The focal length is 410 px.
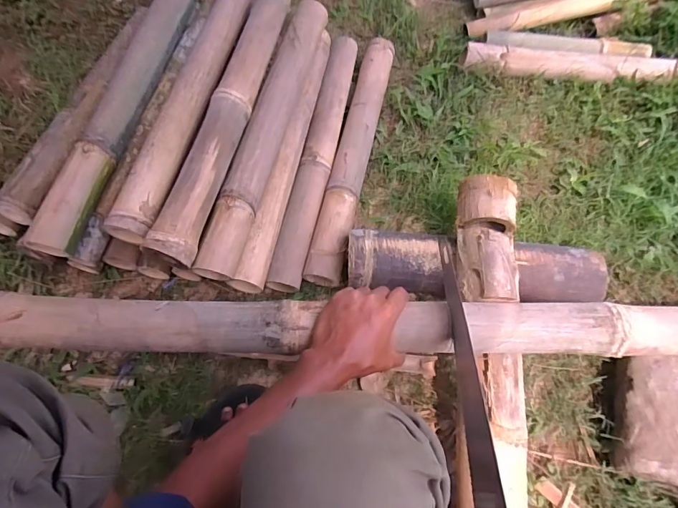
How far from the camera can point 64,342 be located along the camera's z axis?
500 mm

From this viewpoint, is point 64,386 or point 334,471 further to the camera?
point 64,386

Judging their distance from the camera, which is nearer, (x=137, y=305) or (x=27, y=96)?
(x=137, y=305)

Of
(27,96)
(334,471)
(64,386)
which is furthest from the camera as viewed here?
(27,96)

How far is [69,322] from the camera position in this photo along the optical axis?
494mm

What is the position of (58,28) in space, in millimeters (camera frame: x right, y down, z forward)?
(-674, -543, 979)

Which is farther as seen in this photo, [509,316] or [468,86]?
[468,86]

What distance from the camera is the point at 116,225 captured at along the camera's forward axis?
58.6 centimetres

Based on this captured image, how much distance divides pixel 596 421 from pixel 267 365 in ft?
1.761

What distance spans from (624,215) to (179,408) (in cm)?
89.0

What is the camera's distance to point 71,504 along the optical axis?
0.929ft

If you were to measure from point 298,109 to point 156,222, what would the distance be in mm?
360

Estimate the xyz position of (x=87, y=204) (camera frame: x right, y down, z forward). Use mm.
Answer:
(-398, -79, 645)

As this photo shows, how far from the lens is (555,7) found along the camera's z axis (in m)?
1.006

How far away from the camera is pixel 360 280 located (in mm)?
671

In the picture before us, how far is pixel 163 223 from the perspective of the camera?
593 millimetres

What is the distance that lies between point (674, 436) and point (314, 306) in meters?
0.539

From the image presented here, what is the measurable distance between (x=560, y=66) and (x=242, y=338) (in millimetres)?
942

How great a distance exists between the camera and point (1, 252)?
0.710 metres

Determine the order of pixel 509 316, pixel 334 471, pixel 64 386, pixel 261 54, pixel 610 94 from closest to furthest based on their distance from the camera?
pixel 334 471, pixel 509 316, pixel 64 386, pixel 261 54, pixel 610 94

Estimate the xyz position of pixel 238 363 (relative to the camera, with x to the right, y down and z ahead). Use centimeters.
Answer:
(-16.9, 18.5, 68.4)

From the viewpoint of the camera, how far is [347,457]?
0.219 meters

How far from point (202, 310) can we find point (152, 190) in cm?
23.7
